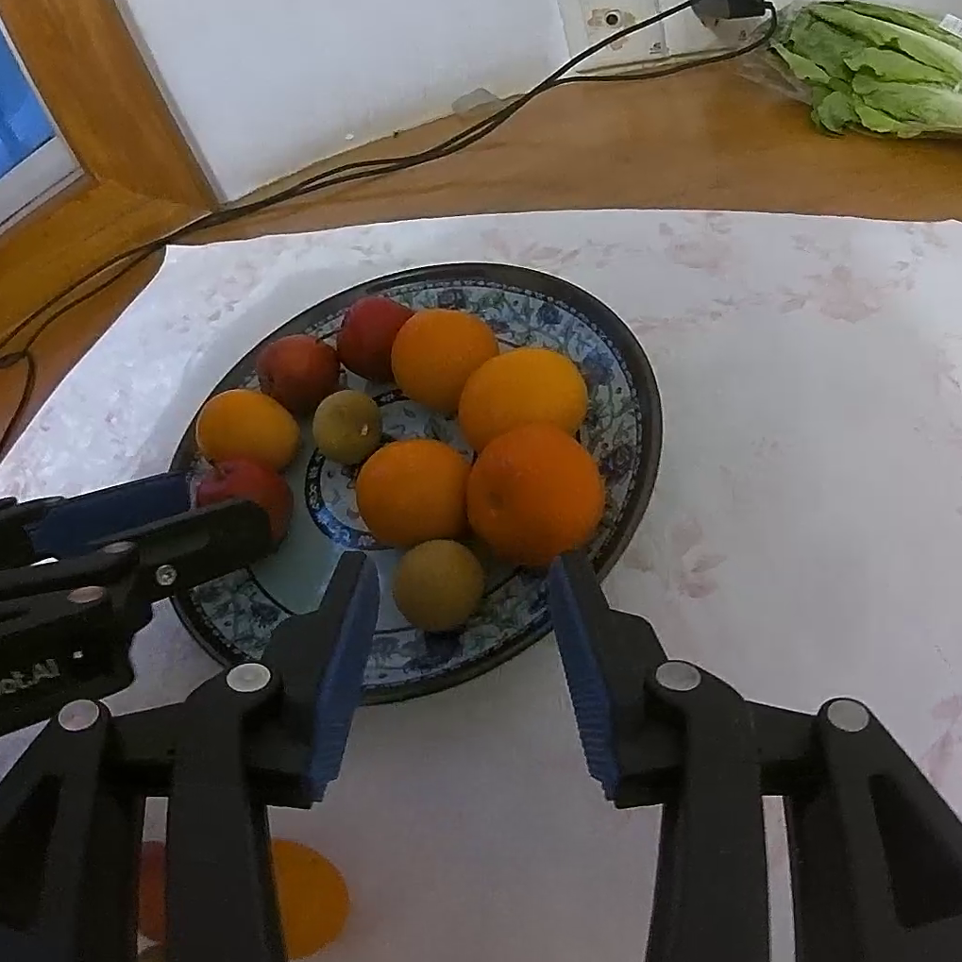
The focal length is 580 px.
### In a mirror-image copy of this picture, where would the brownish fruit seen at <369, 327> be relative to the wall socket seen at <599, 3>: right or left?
right

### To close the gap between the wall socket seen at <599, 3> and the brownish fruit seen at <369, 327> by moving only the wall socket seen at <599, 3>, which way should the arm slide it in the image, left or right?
left

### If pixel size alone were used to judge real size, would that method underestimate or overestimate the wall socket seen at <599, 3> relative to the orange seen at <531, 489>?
underestimate

